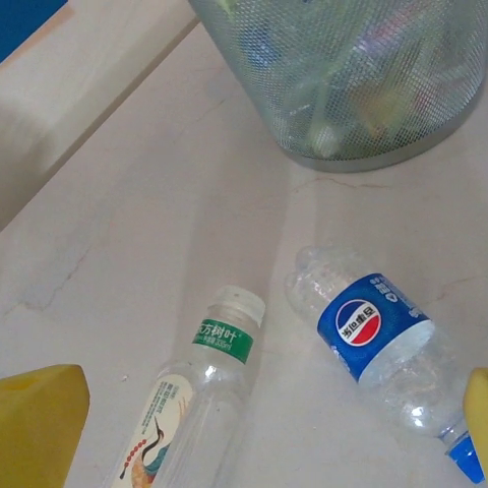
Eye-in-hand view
[request] If the robot collected items in top-down order as shown in the photo, which of the bottle at (400, 356) or the blue cap at (463, 452) would be collected later?
a) the bottle
b) the blue cap
[reply] b
[request] Which image direction, left or right, takes a centred tool toward the blue cap at (463, 452)?
a) left
b) right
[reply] b
[request] Would someone who claims the bottle at (400, 356) lies right of the image centre be mistaken?
a) no
b) yes
[reply] a
